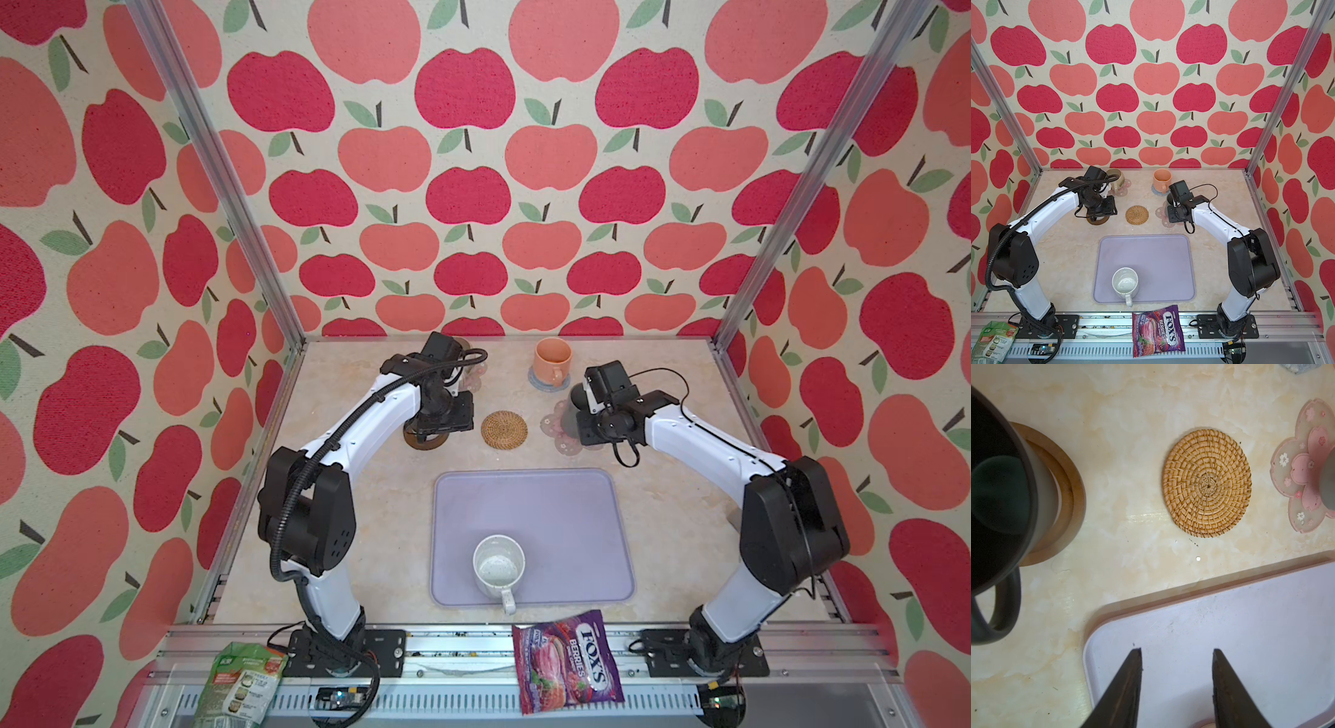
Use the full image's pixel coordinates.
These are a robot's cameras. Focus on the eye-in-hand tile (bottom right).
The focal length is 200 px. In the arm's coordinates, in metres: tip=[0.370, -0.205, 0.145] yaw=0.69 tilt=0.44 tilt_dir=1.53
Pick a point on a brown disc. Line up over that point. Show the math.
Brown disc: at (1070, 496)
Spot straight below the gripper: (1137, 574)
Offset right in the image ≈ -0.058 m
Offset up in the image ≈ 0.076 m
Image right, in the arm's axes = (cos(yaw), sin(yaw)) = (cos(0.69), sin(0.69)) = (0.771, 0.637)
Image up, in the arm's axes = (-sin(yaw), cos(yaw)) = (-0.637, 0.771)
Move = offset right * image right + offset up * image up = -0.058 * (0.771, 0.637) + 0.076 * (-0.637, 0.771) = (-0.093, 0.022) m
Goal = tip + move = (0.370, -0.205) + (-0.093, 0.022) = (0.277, -0.183) m
Length of the move = sqrt((-0.093)^2 + 0.022^2) = 0.096 m
Already lined up (within 0.02 m)? 0.096 >= 0.02, so no
